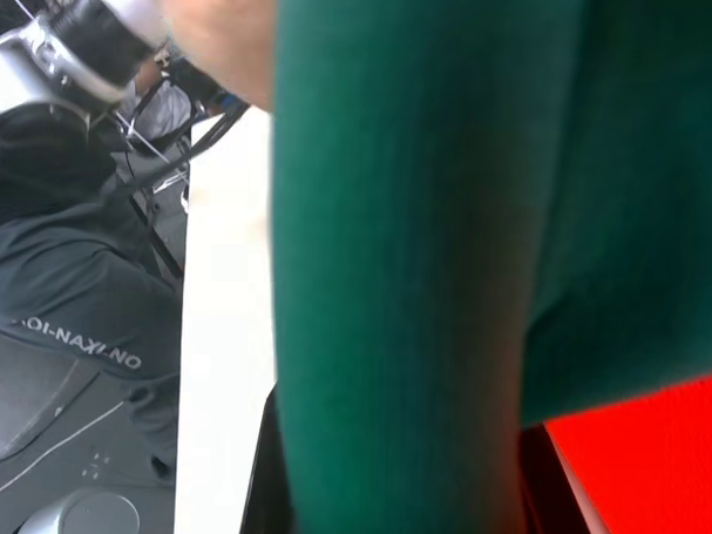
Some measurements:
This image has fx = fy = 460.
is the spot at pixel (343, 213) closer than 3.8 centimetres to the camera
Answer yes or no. no
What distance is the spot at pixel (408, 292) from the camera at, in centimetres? 5.3
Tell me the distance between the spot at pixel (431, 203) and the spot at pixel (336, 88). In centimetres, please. 1.8
